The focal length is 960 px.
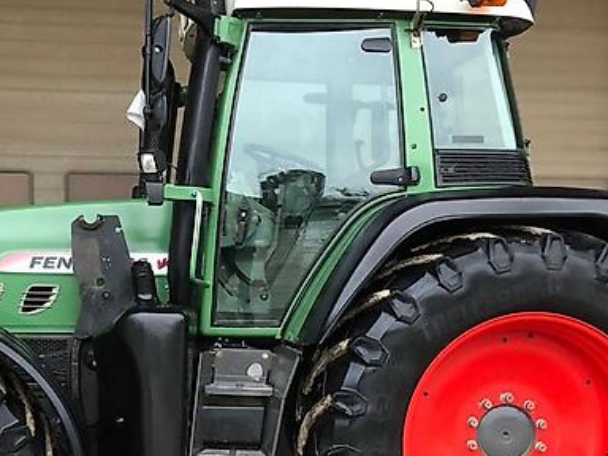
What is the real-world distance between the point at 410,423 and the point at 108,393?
1.06 m

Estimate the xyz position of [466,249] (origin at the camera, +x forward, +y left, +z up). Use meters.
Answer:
(3.23, -0.53, -0.07)

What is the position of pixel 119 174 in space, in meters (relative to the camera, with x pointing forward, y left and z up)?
(5.62, 1.09, 0.32)

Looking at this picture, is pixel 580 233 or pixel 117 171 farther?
pixel 117 171

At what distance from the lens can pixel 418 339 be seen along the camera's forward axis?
310 cm

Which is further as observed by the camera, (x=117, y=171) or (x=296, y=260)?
(x=117, y=171)

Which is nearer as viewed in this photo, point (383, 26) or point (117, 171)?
point (383, 26)

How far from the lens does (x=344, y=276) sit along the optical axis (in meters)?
3.15

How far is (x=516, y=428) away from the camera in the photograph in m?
3.34

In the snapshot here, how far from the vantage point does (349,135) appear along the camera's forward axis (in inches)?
137

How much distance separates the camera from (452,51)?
359 cm

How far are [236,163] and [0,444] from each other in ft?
4.11

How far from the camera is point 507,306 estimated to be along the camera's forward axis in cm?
319

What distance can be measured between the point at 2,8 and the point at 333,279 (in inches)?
130

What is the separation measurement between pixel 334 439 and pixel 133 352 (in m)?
0.74

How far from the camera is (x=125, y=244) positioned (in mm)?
3401

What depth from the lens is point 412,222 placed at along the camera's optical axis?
10.4 feet

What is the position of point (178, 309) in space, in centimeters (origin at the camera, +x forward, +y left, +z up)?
(331, 44, -28)

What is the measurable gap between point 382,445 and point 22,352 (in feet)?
4.00

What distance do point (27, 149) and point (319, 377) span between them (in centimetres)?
300

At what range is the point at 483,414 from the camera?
333 centimetres
